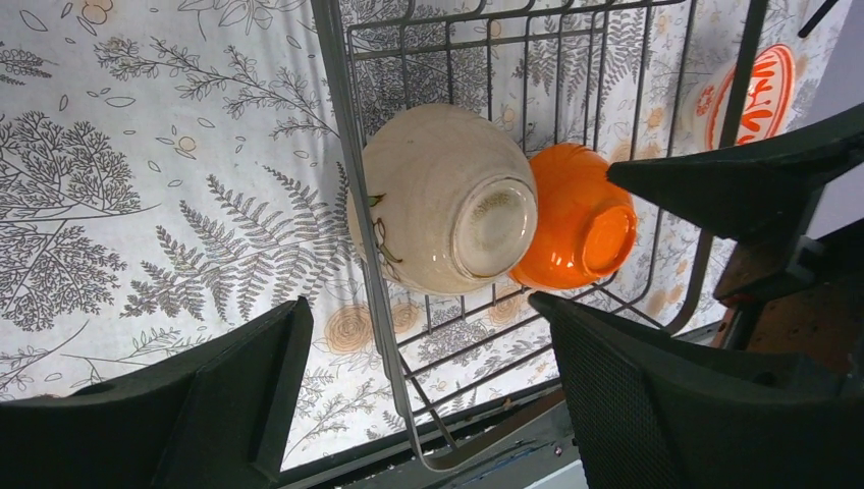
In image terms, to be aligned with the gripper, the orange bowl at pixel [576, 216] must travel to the left.
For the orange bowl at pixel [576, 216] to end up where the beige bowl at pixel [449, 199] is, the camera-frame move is 88 millimetres to the left, 3 millimetres up and 77 millimetres back.
